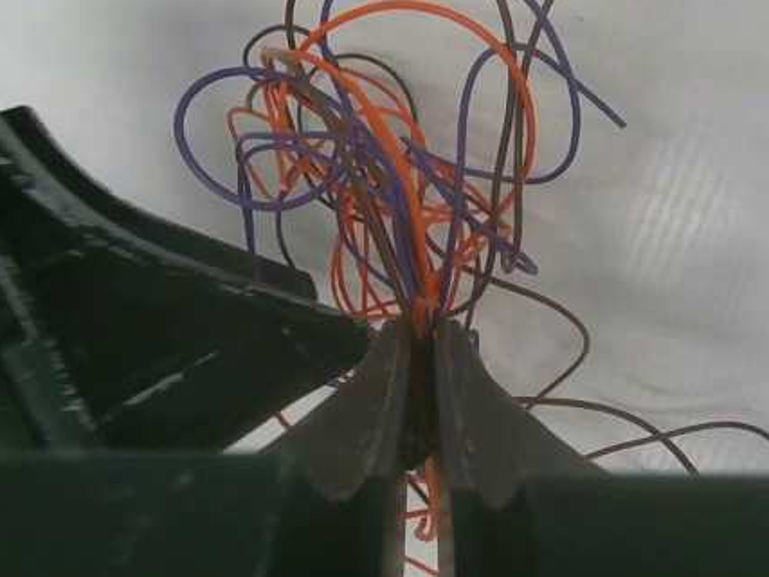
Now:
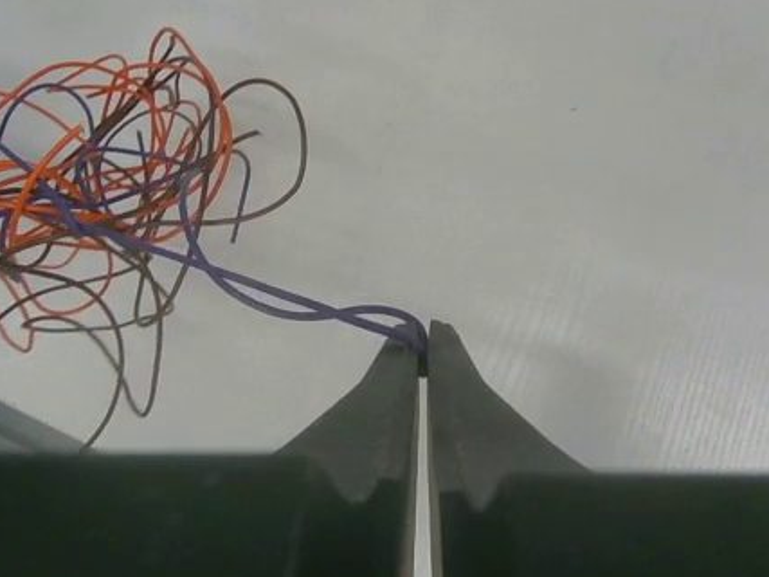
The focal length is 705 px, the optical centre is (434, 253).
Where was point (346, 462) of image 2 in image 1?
on the gripper
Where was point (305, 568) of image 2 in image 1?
on the gripper
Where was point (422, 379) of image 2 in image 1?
on the gripper
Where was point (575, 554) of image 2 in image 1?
on the gripper
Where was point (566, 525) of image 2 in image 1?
on the gripper
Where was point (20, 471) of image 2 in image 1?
on the gripper
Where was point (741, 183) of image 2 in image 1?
out of view
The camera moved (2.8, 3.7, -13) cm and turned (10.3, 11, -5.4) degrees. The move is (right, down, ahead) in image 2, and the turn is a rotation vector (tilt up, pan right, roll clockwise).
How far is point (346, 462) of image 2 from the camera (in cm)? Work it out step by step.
In image 1: it moves with the camera, so can't triangulate
Depth by eye ≈ 7.8 cm
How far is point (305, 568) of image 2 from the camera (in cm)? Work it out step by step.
In image 1: it moves with the camera, so can't triangulate
Depth by eye ≈ 3.6 cm
